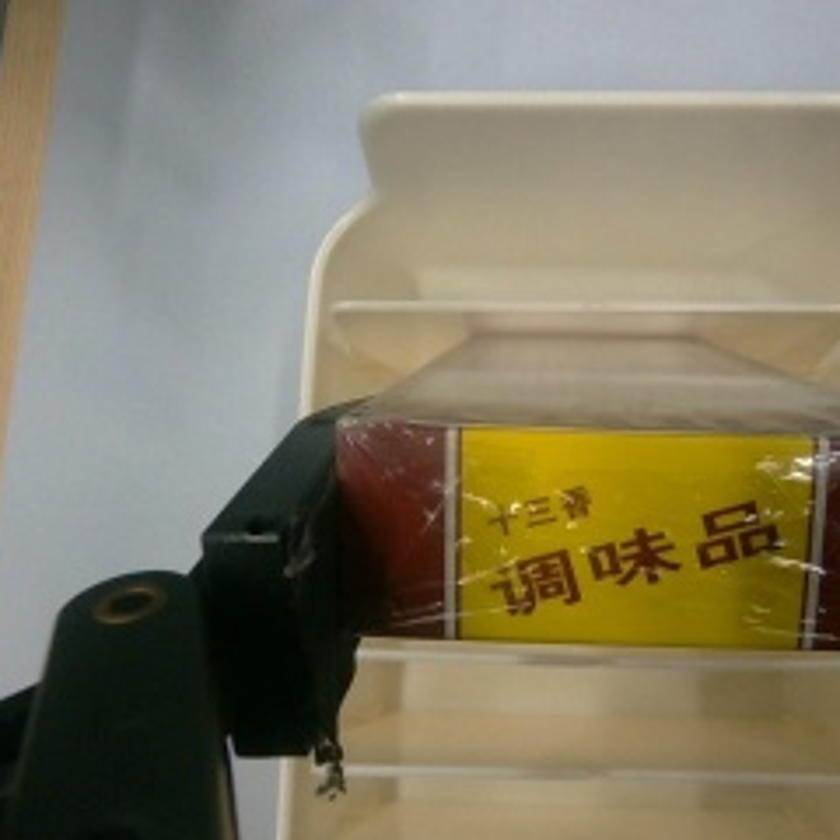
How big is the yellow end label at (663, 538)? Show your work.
Physical size ≈ 3.1 cm
Edge pixels: (458, 533), (811, 542)
Size in the image = √((811 − 458)² + (542 − 533)²) = 353 px
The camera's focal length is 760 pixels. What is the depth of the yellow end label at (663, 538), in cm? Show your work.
Depth = focal length × physical size ÷ size in the image = 760 × 3.1 ÷ 353 = 6.7 cm
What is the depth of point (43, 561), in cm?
23.5
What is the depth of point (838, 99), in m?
0.149
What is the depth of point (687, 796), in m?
0.222
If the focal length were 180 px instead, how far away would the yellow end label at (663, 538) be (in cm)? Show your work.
Depth = focal length × physical size ÷ size in the image = 180 × 3.1 ÷ 353 = 1.6 cm
